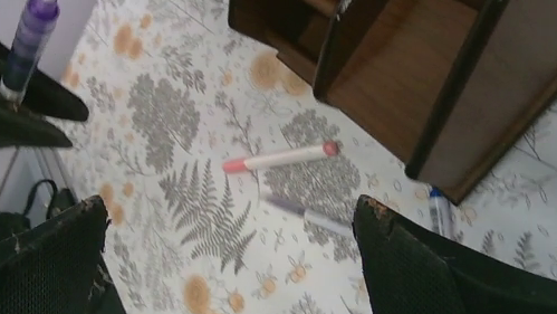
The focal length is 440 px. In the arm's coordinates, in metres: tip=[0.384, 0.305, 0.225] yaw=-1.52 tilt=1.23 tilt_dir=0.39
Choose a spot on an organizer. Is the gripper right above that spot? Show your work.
Organizer: pixel (485, 39)
Where the gripper would land: (442, 226)
Offset right in the image ≈ 0.067 m
Offset up in the image ≈ 0.065 m
Image right, in the arm's axes = (cos(yaw), sin(yaw)) = (cos(-1.52), sin(-1.52)) = (0.051, -0.999)
Image up, in the arm's axes = (-sin(yaw), cos(yaw)) = (0.999, 0.051)
Move = offset right × image right + offset up × image up = 0.067 × (0.051, -0.999) + 0.065 × (0.999, 0.051) = (0.068, -0.064) m
Goal = tip + move = (0.384, 0.305) + (0.068, -0.064) = (0.452, 0.241) m
Distance to move = √(0.068² + (-0.064)²) = 0.093 m
Lined up (within 0.02 m)? 0.093 ≥ 0.02, so no
